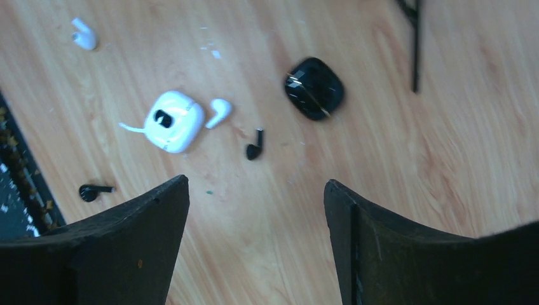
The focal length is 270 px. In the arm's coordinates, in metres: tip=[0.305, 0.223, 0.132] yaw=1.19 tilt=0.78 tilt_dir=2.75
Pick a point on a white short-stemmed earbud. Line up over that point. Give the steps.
White short-stemmed earbud: at (221, 106)
Spot straight below the gripper: (261, 158)
Error right in the image ~ -0.036 m
Error up in the image ~ 0.049 m
Image right, in the arm's axes = (cos(yaw), sin(yaw)) = (cos(1.19), sin(1.19)) = (0.372, 0.928)
Image up, in the arm's axes = (-sin(yaw), cos(yaw)) = (-0.928, 0.372)
Move = error right * image right + error up * image up = -0.036 * (0.372, 0.928) + 0.049 * (-0.928, 0.372) = (-0.059, -0.015) m
New position = tip + move = (0.305, 0.223) + (-0.059, -0.015) = (0.246, 0.208) m
Distance to move = sqrt((-0.059)**2 + (-0.015)**2) = 0.061 m
Already lined up (within 0.02 m)? 0.061 >= 0.02, so no
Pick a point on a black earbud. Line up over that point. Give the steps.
Black earbud: at (88, 190)
Spot straight below the gripper: (261, 158)
Error right in the image ~ -0.170 m
Error up in the image ~ -0.031 m
Image right, in the arm's axes = (cos(yaw), sin(yaw)) = (cos(1.19), sin(1.19)) = (0.372, 0.928)
Image up, in the arm's axes = (-sin(yaw), cos(yaw)) = (-0.928, 0.372)
Move = error right * image right + error up * image up = -0.170 * (0.372, 0.928) + (-0.031) * (-0.928, 0.372) = (-0.034, -0.169) m
New position = tip + move = (0.305, 0.223) + (-0.034, -0.169) = (0.271, 0.054) m
Distance to move = sqrt((-0.034)**2 + (-0.169)**2) = 0.172 m
Already lined up (within 0.02 m)? 0.172 >= 0.02, so no
